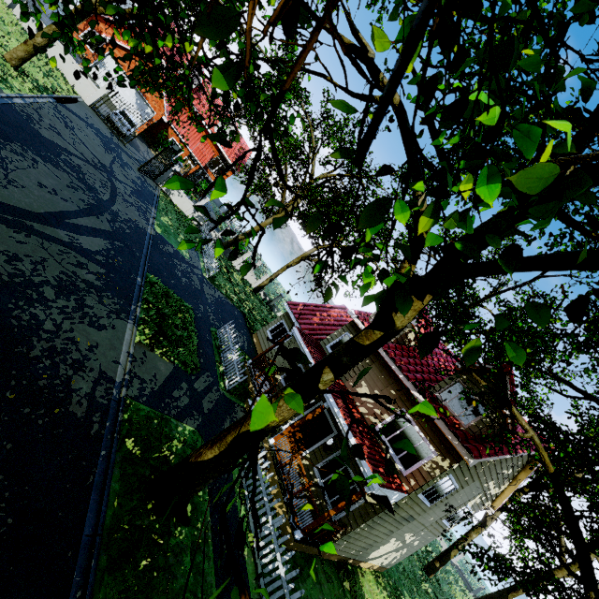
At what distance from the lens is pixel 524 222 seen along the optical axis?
217 cm

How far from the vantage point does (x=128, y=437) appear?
679cm

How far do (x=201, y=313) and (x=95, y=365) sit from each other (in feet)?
26.4

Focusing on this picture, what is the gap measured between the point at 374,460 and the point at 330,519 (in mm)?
2960

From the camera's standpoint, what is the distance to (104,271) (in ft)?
32.7

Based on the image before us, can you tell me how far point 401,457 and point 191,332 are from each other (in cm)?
958

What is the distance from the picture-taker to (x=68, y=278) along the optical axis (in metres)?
8.23

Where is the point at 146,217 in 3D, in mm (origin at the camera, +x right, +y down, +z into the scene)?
(-8734, -4674, 17094)

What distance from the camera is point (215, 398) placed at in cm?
1116

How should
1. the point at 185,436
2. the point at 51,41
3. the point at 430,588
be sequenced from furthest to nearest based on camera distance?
the point at 430,588 → the point at 51,41 → the point at 185,436

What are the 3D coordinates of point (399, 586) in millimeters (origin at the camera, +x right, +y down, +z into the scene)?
(5393, 15520, 16203)

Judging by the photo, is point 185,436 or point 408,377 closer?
point 185,436

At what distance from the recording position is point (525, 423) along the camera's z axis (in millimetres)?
7254

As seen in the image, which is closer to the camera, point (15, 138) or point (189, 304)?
point (15, 138)

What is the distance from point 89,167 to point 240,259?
1676 cm

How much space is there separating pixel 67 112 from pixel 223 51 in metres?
17.8

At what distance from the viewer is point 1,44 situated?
1351 centimetres

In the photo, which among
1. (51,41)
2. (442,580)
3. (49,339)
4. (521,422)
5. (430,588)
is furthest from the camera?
(442,580)

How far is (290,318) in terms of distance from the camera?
20.2 meters

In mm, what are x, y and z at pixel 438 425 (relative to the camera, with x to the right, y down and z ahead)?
(4909, 4446, 10578)

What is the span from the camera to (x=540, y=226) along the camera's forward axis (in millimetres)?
1646

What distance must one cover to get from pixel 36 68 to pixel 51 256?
14.7 meters

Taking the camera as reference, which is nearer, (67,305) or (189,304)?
(67,305)
